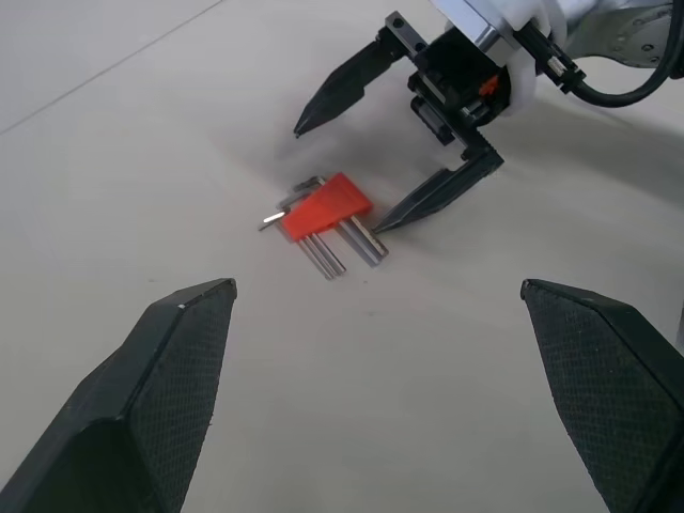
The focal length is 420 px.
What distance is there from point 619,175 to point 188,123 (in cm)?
27.9

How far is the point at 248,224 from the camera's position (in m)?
0.23

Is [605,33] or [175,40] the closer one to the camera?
[605,33]

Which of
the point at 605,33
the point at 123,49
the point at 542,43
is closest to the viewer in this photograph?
the point at 542,43

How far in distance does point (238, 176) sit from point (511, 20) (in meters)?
0.16

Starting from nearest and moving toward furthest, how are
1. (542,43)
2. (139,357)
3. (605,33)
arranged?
(139,357)
(542,43)
(605,33)

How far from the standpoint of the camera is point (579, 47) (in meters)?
0.23

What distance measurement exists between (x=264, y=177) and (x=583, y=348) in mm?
201

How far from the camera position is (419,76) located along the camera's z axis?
0.737ft

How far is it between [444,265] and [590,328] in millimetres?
149

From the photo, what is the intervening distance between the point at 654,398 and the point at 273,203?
0.20 meters

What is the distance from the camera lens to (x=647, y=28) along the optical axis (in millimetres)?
220

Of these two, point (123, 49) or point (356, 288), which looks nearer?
point (356, 288)

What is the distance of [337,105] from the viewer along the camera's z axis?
250 mm

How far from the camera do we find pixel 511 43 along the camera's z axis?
18.1 centimetres

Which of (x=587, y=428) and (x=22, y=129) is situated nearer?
(x=587, y=428)

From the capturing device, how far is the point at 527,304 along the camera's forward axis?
0.10 meters

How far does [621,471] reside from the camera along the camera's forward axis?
0.220ft

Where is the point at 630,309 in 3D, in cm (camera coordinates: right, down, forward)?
(5.1, 0.9, 7.4)

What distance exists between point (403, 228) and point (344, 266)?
42 mm

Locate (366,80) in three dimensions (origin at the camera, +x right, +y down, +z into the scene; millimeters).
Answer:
(14, -107, 250)

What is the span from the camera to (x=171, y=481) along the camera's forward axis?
2.61 inches

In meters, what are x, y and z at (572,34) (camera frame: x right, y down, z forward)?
(0.123, -0.121, 0.222)
